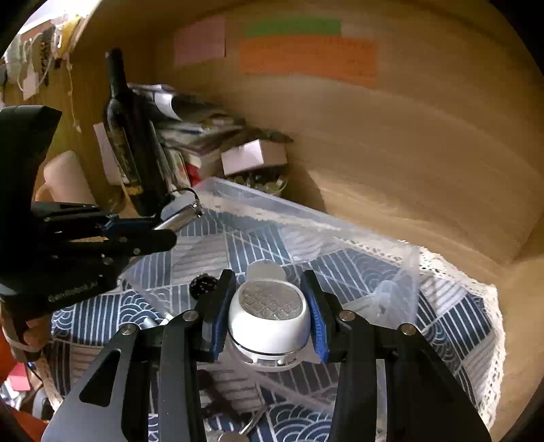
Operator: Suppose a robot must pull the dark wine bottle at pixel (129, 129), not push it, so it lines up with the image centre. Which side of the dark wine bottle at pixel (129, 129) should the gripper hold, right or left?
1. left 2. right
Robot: 2
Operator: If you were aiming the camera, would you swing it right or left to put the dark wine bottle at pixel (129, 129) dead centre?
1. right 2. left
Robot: 2
